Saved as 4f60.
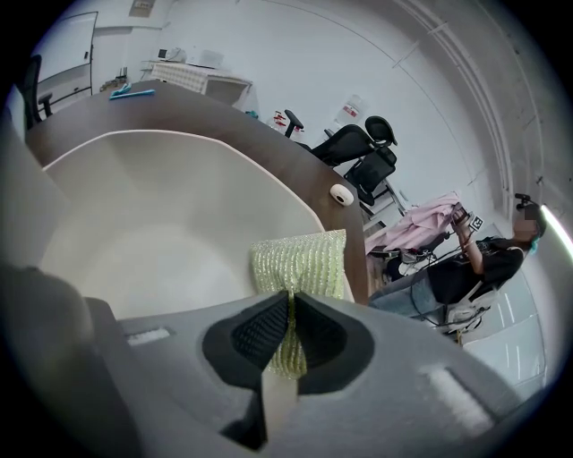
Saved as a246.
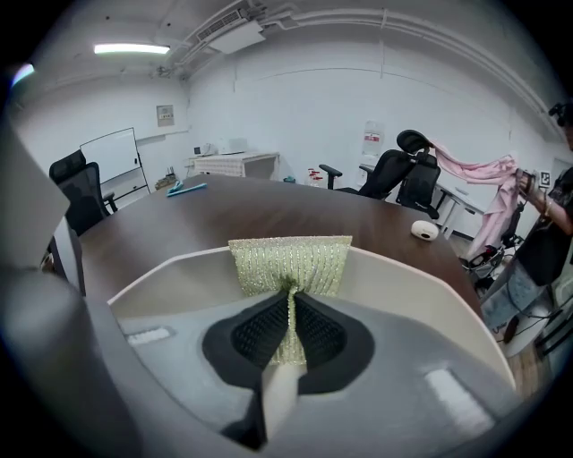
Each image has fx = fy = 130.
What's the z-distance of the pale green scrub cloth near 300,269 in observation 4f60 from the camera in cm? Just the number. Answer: 11.7
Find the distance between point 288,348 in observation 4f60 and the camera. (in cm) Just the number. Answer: 10.1
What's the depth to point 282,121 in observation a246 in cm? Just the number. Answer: 203.2
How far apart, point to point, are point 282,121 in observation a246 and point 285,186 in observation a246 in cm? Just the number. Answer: 226.5
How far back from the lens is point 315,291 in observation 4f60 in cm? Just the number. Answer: 11.3
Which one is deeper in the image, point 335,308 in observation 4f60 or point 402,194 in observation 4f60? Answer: point 402,194 in observation 4f60
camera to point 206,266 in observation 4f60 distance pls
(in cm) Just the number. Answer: 13.8
